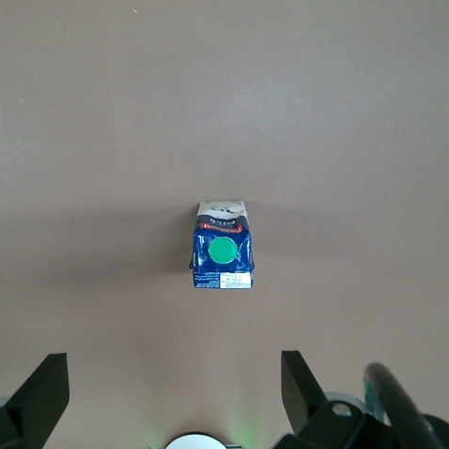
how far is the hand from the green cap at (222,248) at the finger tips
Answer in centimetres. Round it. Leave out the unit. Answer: 28
